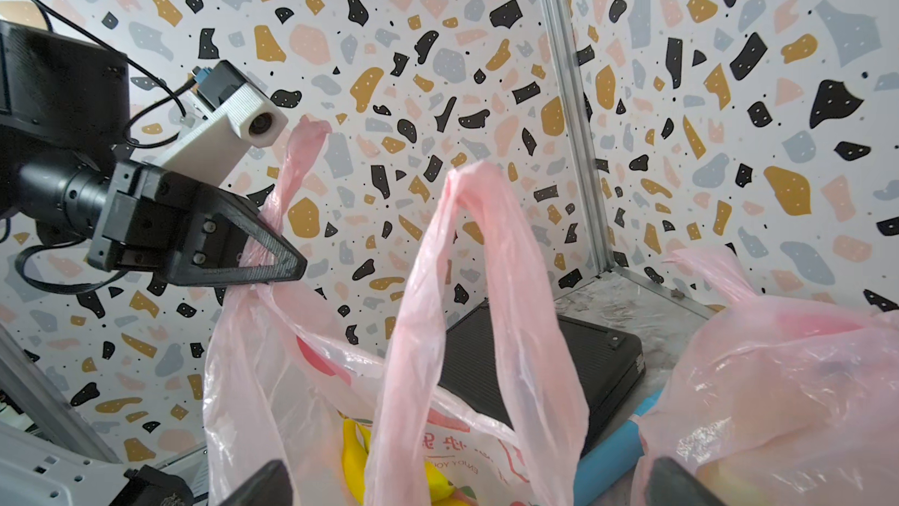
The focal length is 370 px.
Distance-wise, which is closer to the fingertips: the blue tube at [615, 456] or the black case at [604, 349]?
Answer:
The blue tube.
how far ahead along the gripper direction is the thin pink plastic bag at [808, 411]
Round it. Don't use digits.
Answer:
Eleven centimetres.
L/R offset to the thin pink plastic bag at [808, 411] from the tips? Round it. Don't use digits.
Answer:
Right: twenty-one centimetres.
